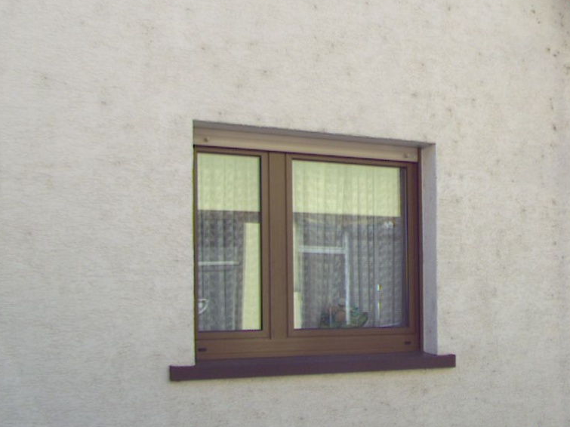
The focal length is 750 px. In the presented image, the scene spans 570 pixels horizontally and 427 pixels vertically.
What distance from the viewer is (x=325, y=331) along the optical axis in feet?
15.1

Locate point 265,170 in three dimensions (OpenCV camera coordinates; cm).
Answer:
(-11, -25, 460)

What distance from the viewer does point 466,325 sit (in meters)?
4.74

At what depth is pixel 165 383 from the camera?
402 centimetres

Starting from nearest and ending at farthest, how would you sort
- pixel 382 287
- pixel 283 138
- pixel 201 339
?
pixel 201 339 → pixel 283 138 → pixel 382 287

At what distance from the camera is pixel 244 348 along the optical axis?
14.5 ft

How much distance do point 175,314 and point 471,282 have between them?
6.36ft

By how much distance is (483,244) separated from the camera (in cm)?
486

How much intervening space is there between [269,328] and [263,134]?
44.2 inches

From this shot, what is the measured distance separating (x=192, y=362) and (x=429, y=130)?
6.76 feet

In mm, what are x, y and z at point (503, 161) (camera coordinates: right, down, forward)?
(1467, -338, 4978)

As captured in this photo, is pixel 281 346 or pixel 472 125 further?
pixel 472 125

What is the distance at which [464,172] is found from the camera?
191 inches

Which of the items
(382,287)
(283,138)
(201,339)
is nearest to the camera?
(201,339)

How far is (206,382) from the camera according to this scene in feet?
13.4

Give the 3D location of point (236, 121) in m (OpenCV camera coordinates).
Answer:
(-0.27, -0.50, 4.33)

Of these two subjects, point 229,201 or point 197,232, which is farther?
point 229,201

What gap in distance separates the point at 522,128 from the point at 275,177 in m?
1.77

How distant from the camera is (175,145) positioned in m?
4.21

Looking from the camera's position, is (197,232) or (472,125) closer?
(197,232)

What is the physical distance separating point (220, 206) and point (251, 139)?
46cm

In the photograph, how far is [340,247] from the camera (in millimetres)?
5036

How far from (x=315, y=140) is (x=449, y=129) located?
2.91ft
